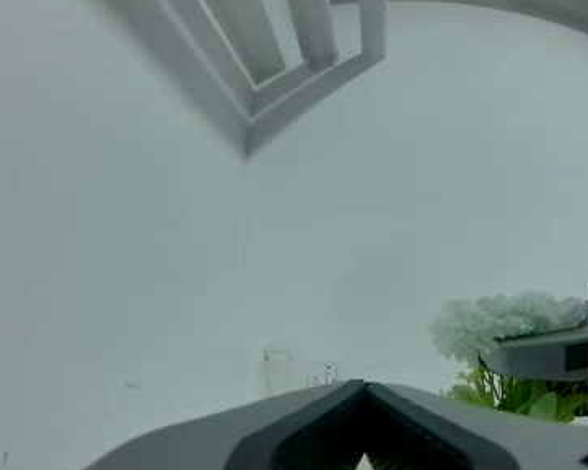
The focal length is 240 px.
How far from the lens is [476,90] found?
2.298ft

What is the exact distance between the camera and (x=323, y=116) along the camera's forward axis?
0.848 m

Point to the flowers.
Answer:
(504, 330)

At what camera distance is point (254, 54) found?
895 millimetres

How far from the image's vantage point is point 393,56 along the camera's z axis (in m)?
0.848

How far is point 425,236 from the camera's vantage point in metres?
0.626

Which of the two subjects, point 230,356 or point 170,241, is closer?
point 170,241

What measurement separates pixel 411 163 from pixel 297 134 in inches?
15.86

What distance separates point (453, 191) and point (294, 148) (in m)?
0.539

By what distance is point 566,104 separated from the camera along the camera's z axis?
563mm

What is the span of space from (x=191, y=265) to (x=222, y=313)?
16.2 cm

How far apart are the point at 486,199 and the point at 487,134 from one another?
25.7 cm

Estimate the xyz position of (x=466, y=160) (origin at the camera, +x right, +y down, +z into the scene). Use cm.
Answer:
(52.8, -25.9, 64.5)

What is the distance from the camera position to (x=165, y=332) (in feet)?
1.509

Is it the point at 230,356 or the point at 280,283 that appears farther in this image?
the point at 280,283

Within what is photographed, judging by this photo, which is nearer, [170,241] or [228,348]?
[170,241]

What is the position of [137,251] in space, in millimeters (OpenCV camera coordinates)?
(-286, 23, 439)

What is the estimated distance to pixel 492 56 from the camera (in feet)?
2.367
